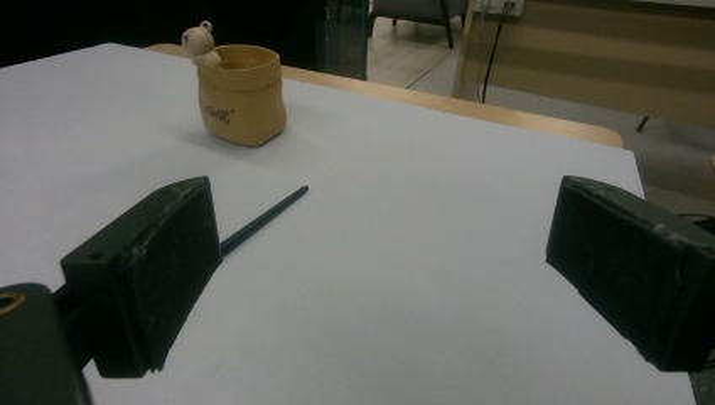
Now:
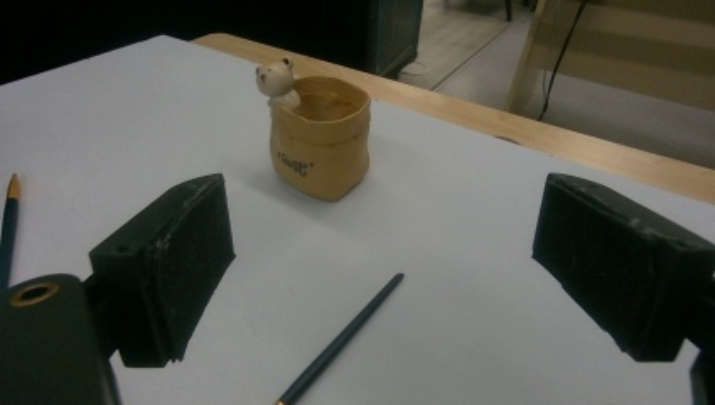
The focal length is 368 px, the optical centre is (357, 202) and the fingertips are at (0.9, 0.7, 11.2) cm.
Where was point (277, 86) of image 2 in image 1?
[199, 45]
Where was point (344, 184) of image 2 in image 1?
[264, 132]
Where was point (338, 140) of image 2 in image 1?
[252, 88]
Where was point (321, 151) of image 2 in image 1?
[238, 97]
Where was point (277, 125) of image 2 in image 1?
[202, 80]
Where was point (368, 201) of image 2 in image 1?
[288, 147]
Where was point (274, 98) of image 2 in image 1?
[197, 56]
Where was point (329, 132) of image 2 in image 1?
[243, 79]
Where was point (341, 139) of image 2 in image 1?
[254, 87]
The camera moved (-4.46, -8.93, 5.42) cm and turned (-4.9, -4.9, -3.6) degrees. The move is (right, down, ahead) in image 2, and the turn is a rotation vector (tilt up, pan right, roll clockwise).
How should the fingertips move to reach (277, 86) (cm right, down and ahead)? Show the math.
Match in image 1: (199, 45)
Lens distortion: small
With the camera's turn undone = (199, 45) rotated by (4.9, 4.9, 3.6) degrees = (240, 3)
Shift in y = 3 - 86 = -83 px
Pixels from centre = 3 - 202 = -199 px
Depth = (focal length · move down - pixels from centre · move ahead) / shift = (368 · (-8.93) - (-199) · 5.42) / (-83) = (-3286.24 - (-1078.58)) / (-83) = -2207.66 / (-83) = 26.6 cm
Right of the camera = (x - centre x) · depth / focal length = (277 - 357) · 26.6 / 368 = -5.8 cm
Down from the camera = (y - centre y) · depth / focal length = (86 - 202) · 26.6 / 368 = -8.4 cm
From the fingertips = (right, down, depth) - fingertips = (-5.8, -8.4, 26.6) - (0.9, 0.7, 11.2) = (-6.7, -9.1, 15.4) cm
Between the fingers? no
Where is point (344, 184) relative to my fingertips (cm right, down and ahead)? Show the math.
Match in image 1: (264, 132)
Lens distortion: small
With the camera's turn undone = (264, 132) rotated by (4.9, 4.9, 3.6) degrees = (301, 96)
Shift in y = 96 - 184 = -88 px
Pixels from centre = 96 - 202 = -106 px
Depth = (focal length · move down - pixels from centre · move ahead) / shift = (368 · (-8.93) - (-106) · 5.42) / (-88) = (-3286.24 - (-574.52)) / (-88) = -2711.72 / (-88) = 30.8 cm
Right of the camera = (x - centre x) · depth / focal length = (344 - 357) · 30.8 / 368 = -1.1 cm
Down from the camera = (y - centre y) · depth / focal length = (184 - 202) · 30.8 / 368 = -1.5 cm
From the fingertips = (right, down, depth) - fingertips = (-1.1, -1.5, 30.8) - (0.9, 0.7, 11.2) = (-2.0, -2.2, 19.6) cm
Between the fingers? no
